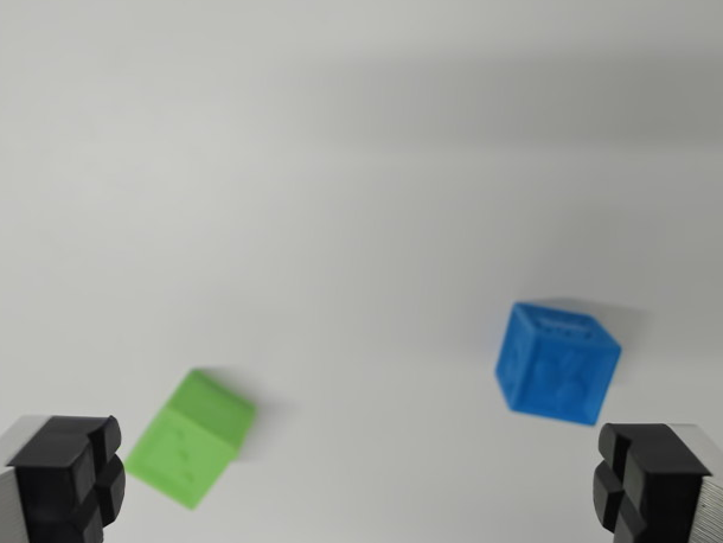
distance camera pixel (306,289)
40.4 cm
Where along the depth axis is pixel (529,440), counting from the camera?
43.0 cm
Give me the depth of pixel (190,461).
38.7 cm
